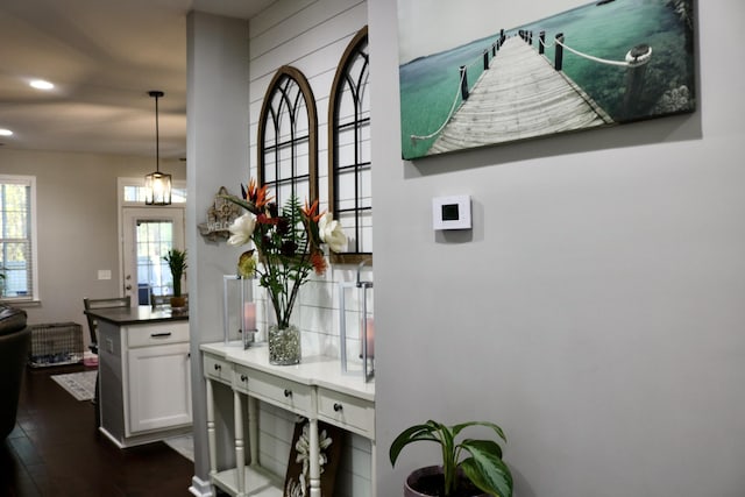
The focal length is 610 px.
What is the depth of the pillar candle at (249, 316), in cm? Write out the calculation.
Edges: (250, 301), (249, 331)
True span: about 15.9 cm
Apparent span = sqrt((250 - 249)^2 + (331 - 301)^2) = 30 px
Distance = focal length * true span / apparent span = 610 * 15.9 / 30 = 323.3 cm
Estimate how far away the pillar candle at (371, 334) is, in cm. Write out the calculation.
Edges: (370, 317), (370, 356)
True span: about 15.4 cm
Apparent span = 356 - 317 = 39 px
Distance = focal length * true span / apparent span = 610 * 15.4 / 39 = 240.9 cm
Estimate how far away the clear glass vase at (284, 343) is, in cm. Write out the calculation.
Edges: (289, 325), (289, 365)
True span: about 18.1 cm
Apparent span = 365 - 325 = 40 px
Distance = focal length * true span / apparent span = 610 * 18.1 / 40 = 276.0 cm
